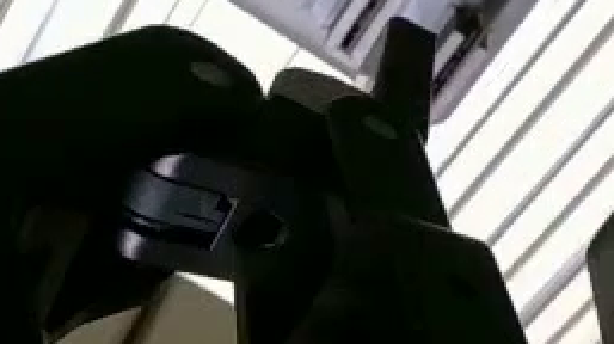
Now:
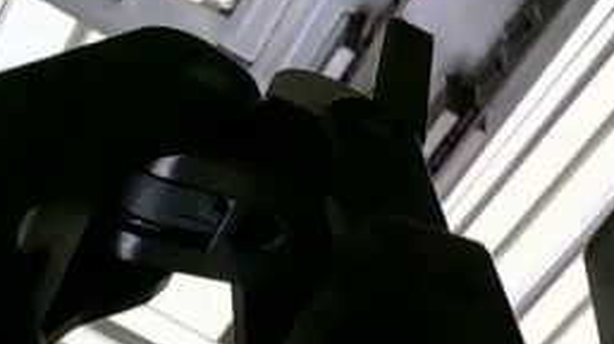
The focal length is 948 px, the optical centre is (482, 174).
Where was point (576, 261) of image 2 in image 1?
[563, 174]
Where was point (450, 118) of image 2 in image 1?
[457, 37]
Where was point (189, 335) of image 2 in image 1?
hidden
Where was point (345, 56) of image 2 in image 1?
out of view
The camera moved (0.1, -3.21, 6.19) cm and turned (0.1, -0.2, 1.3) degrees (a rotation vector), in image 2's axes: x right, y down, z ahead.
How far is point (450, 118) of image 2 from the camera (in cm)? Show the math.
Same point in image 1: (457, 37)
Lens distortion: small
Corrected for the turn = (457, 37) rotated by (-0.1, 0.2, -1.3) degrees = (457, 39)
Disparity in y = 39 − 118 = -79 px
Pixels from centre = 39 − 174 = -135 px
Depth = (focal length × move down − pixels from centre × move ahead) ÷ disparity = (948 × (-3.21) − (-135) × 6.19) ÷ (-79) = (-3043.08 − (-835.65)) ÷ (-79) = -2207.43 ÷ (-79) = 27.9 cm
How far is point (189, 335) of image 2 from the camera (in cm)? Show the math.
Same point in image 1: hidden, so can't triangulate
Depth ≈ 35.5 cm
